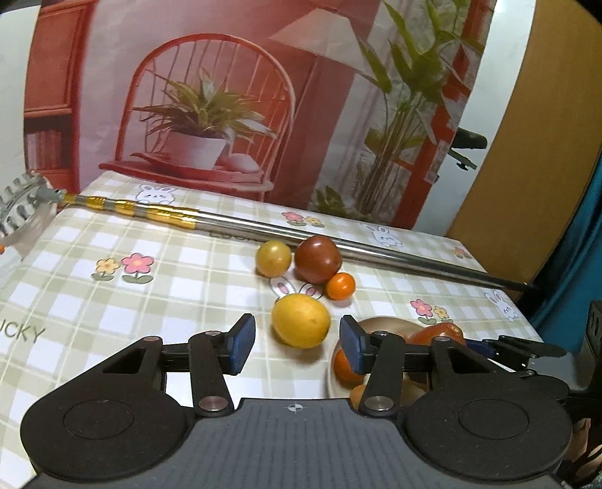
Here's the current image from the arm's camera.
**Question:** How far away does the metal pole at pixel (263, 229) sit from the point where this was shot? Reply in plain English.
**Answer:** It's roughly 391 millimetres from the lens.

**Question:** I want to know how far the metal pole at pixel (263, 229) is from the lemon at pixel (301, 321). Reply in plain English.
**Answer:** ~179 millimetres

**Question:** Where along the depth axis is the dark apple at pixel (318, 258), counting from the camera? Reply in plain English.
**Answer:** Maybe 335 millimetres.

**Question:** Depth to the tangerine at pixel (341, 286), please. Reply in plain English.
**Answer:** Looks like 333 millimetres.

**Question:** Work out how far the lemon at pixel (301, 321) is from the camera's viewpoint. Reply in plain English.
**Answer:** Estimated at 247 millimetres.

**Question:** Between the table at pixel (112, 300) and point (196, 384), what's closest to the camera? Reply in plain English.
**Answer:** Point (196, 384) is nearer.

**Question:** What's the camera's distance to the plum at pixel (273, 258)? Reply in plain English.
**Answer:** It's roughly 327 millimetres from the lens.

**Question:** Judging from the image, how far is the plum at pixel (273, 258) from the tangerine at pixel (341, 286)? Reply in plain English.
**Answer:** approx 87 millimetres

